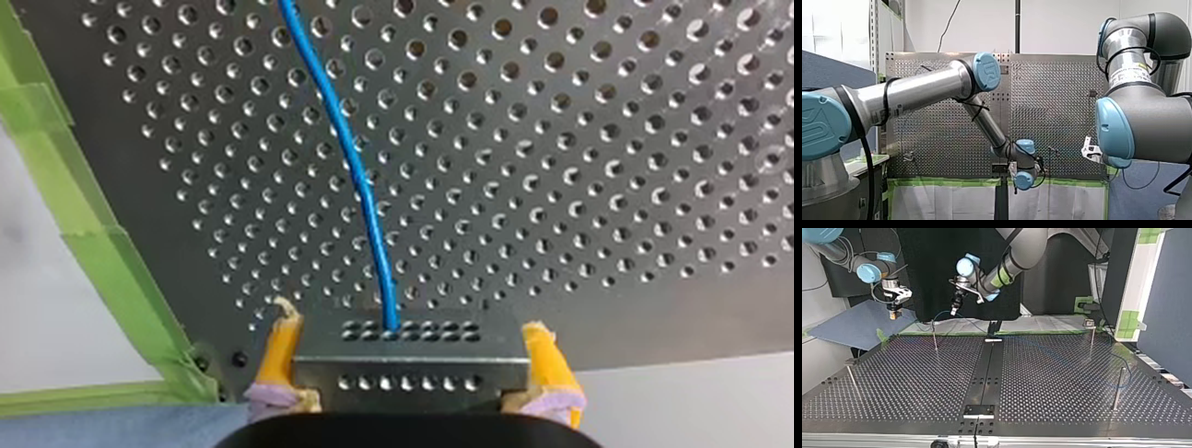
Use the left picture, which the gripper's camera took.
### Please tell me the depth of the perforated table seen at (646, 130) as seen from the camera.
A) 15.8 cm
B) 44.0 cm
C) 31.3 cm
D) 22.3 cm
C) 31.3 cm

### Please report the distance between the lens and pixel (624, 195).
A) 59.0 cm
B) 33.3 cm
B) 33.3 cm

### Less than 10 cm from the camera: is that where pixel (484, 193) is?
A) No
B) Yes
A) No

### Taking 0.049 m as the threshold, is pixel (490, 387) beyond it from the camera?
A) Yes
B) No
A) Yes

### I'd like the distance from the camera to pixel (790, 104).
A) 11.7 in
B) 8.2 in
A) 11.7 in

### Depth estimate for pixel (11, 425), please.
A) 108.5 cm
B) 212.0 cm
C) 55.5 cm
C) 55.5 cm

